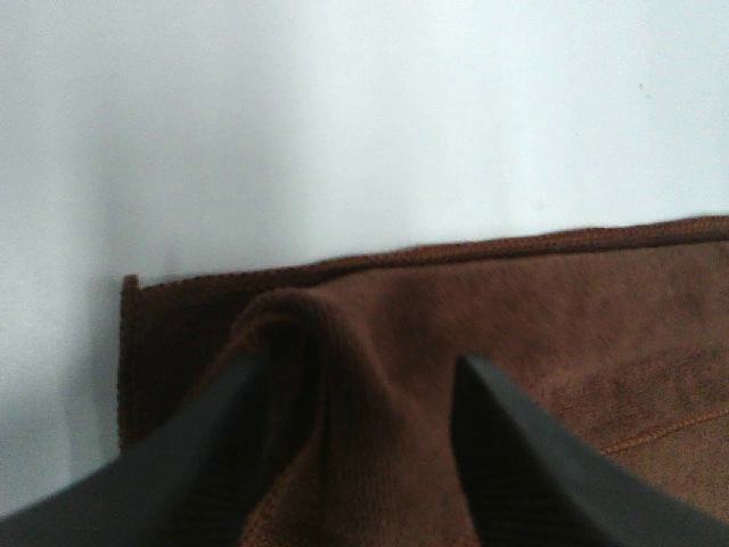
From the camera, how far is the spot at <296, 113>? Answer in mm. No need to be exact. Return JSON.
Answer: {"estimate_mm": 156}
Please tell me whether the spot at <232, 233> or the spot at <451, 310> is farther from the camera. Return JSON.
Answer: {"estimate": "spot at <451, 310>"}
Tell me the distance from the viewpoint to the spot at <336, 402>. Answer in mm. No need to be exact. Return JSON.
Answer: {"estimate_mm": 129}
